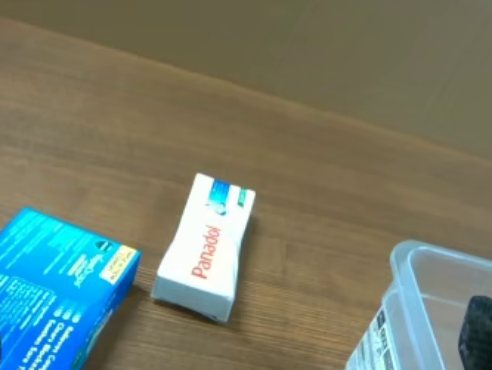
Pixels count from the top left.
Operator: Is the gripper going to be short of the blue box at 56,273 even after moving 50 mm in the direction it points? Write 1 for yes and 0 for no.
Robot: 1
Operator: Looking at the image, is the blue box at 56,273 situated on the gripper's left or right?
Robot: left
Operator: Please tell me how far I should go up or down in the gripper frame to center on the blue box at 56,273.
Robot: 102 mm down
